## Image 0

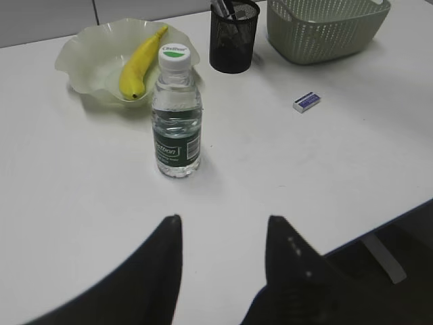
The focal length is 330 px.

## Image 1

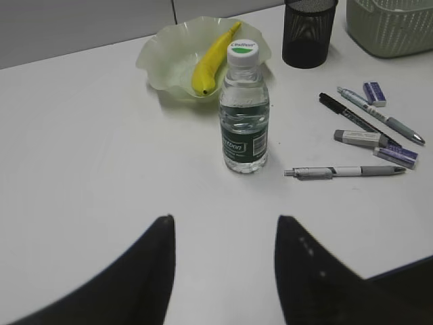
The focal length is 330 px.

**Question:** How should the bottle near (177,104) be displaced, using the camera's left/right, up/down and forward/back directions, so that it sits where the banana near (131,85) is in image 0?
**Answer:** left 0.076 m, up 0.042 m, forward 0.114 m

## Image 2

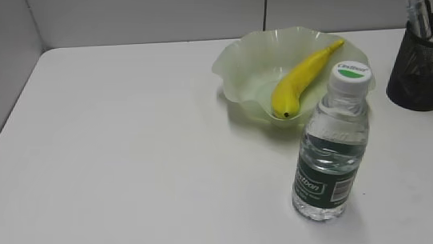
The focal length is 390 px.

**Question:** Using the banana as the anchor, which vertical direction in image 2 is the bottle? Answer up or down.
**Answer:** down

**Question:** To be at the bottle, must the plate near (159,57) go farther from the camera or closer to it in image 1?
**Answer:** closer

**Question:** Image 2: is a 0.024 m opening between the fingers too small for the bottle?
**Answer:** yes

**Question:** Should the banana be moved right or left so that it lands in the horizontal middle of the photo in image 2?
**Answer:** left

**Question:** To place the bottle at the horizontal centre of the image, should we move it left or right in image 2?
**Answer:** left

